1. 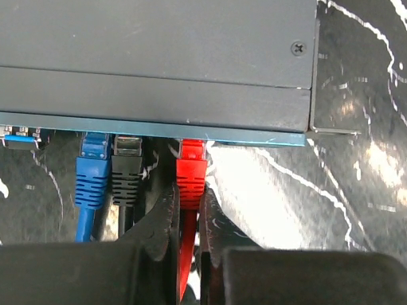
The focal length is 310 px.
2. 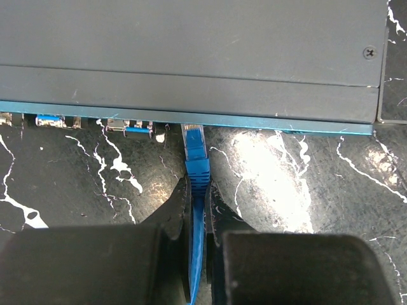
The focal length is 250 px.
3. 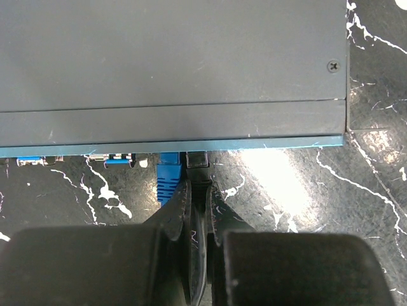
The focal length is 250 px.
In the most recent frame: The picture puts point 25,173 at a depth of 157 mm.
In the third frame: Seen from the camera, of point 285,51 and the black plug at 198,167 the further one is the black plug at 198,167.
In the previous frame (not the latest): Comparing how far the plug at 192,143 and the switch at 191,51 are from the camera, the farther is the plug.
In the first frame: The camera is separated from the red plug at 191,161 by 131 mm.
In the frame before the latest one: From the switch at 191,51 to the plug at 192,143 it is 44 mm.
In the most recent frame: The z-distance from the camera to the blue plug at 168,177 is 137 mm.
